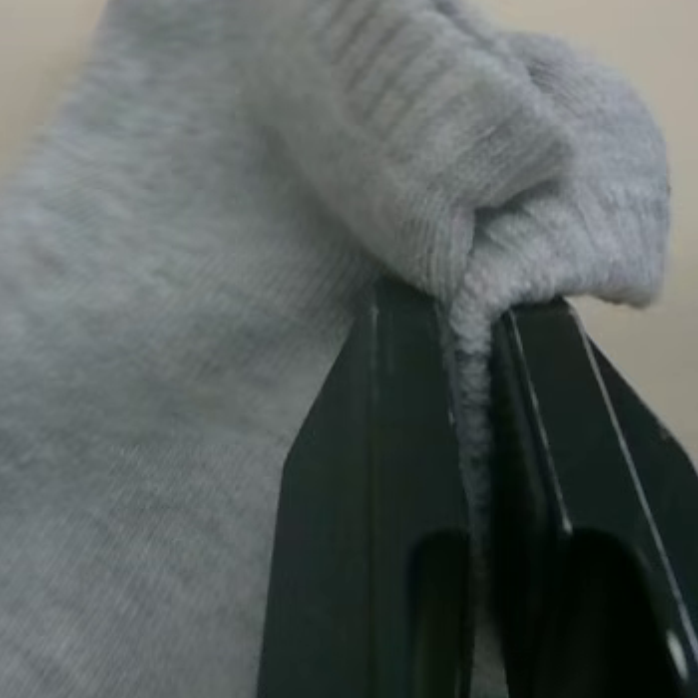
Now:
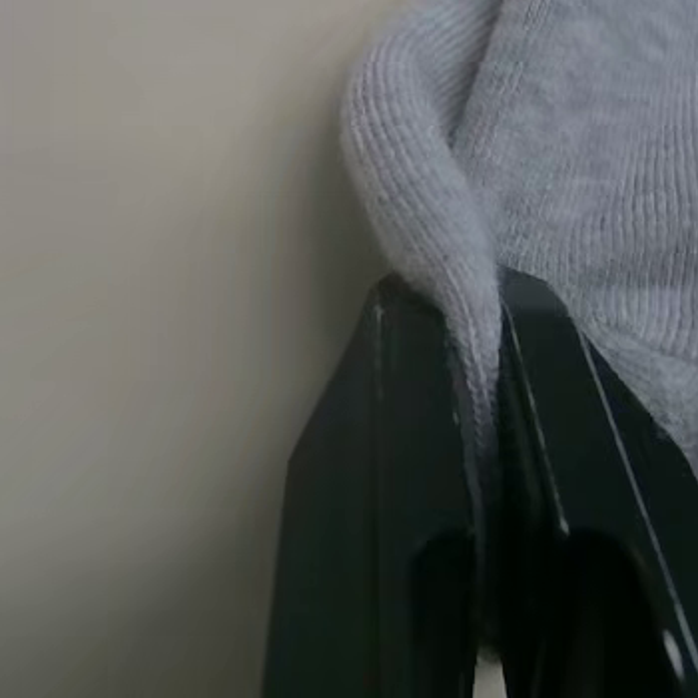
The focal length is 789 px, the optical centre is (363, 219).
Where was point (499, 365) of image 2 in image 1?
on the gripper
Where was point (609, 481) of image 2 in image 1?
on the gripper
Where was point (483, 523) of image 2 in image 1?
on the gripper
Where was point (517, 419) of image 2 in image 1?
on the gripper
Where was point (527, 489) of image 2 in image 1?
on the gripper
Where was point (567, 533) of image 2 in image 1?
on the gripper
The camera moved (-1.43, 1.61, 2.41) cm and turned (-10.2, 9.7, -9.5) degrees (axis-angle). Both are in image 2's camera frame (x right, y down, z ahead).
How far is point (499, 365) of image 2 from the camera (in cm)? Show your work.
Match in image 1: it moves with the camera, so can't triangulate
Estimated depth ≈ 7.0 cm
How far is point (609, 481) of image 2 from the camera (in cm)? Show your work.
Match in image 1: it moves with the camera, so can't triangulate
Estimated depth ≈ 6.1 cm
